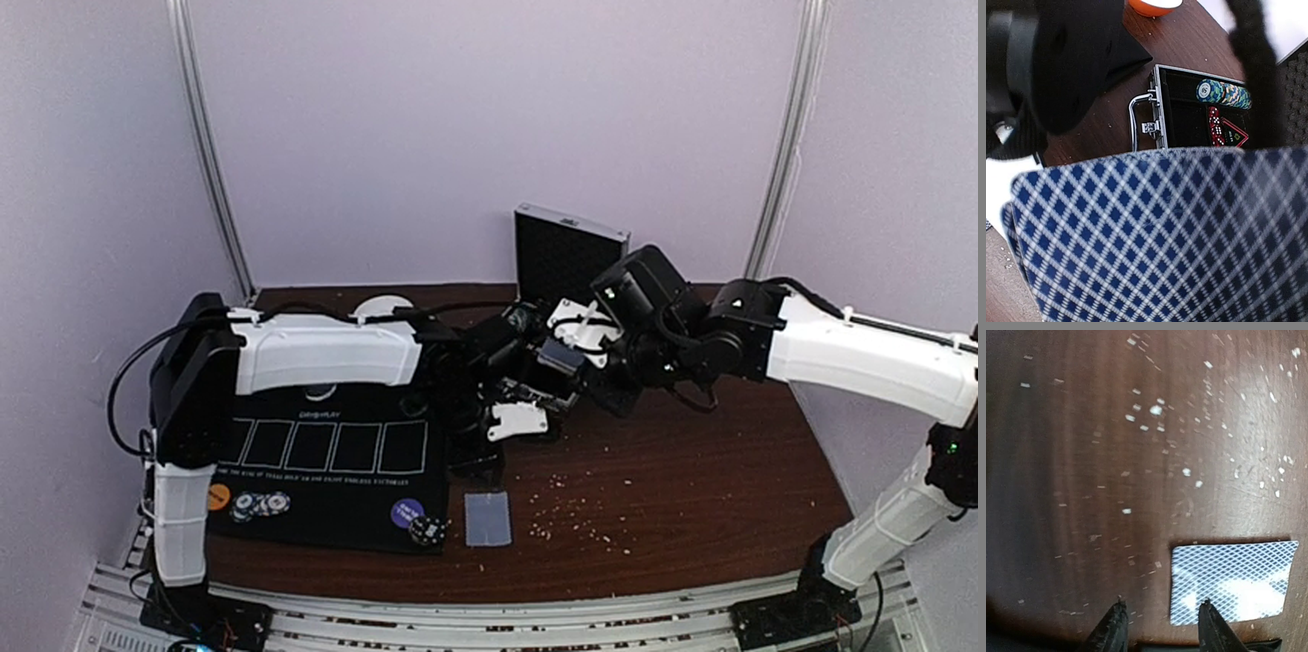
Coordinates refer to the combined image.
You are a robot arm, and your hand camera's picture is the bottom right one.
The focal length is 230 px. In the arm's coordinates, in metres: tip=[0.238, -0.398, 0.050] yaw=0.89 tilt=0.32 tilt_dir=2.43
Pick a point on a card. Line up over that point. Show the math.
Card: at (1231, 581)
Where the gripper would land: (1162, 572)
Gap right in the image ≈ 0.046 m
Gap up in the image ≈ -0.010 m
Image right, in the arm's axes = (cos(yaw), sin(yaw)) = (cos(0.89), sin(0.89)) = (0.629, 0.777)
Image up, in the arm's axes = (-sin(yaw), cos(yaw)) = (-0.777, 0.629)
Move = gap right · image right + gap up · image up = 0.046 · (0.629, 0.777) + (-0.010) · (-0.777, 0.629) = (0.037, 0.029) m
Goal = tip + move = (0.238, -0.398) + (0.037, 0.029) = (0.275, -0.369) m
Length of the move = √(0.037² + 0.029²) = 0.047 m
Lined up already (within 0.02 m)? 0.047 ≥ 0.02, so no
